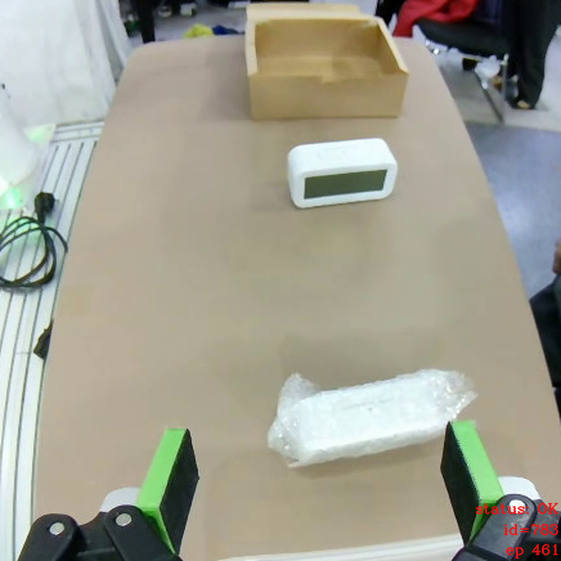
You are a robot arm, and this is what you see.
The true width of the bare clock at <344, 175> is 81 mm.
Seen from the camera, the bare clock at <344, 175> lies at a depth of 572 mm.
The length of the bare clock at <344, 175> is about 140 mm.
